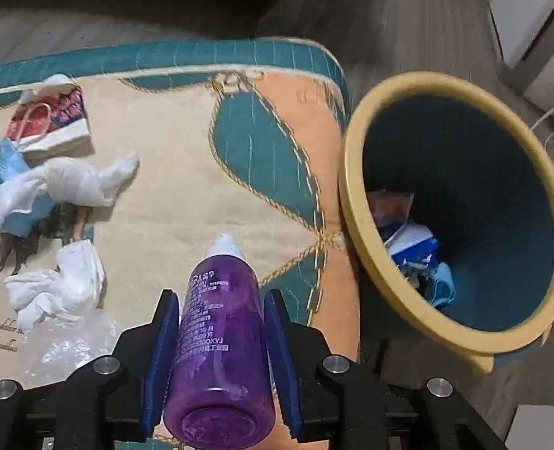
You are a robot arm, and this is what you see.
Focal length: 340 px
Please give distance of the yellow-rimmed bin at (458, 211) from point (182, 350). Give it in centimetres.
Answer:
42.0 centimetres.
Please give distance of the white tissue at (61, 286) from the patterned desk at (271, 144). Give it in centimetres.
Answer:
19.6 centimetres.
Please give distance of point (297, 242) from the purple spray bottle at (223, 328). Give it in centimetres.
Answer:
14.8 centimetres.
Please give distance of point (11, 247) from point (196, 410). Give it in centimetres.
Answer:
24.9 centimetres.
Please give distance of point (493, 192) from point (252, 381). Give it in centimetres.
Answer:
38.3 centimetres.
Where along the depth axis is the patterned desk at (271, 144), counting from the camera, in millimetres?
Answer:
272 millimetres.
